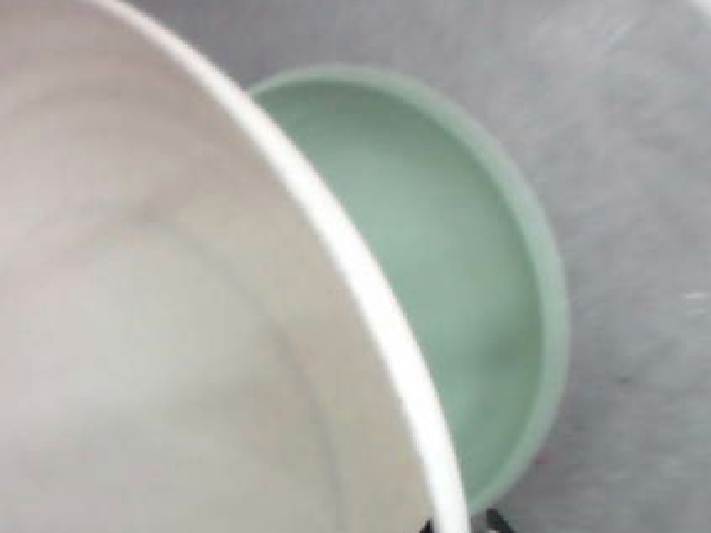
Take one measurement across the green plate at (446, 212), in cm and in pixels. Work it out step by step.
True size: about 16.1 cm
Edge pixels: (351, 67), (545, 433)
Size in pixels = sqrt((545 - 351)^2 + (433 - 67)^2) = 414 px
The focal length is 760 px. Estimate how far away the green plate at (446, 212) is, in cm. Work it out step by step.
Distance from the camera = focal length * true size / size in pixels = 760 * 16.1 / 414 = 29.6 cm
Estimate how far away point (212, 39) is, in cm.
51.0
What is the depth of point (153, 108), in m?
0.143
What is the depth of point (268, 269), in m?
0.145
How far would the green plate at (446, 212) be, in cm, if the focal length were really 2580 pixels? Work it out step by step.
Distance from the camera = focal length * true size / size in pixels = 2580 * 16.1 / 414 = 100.3 cm
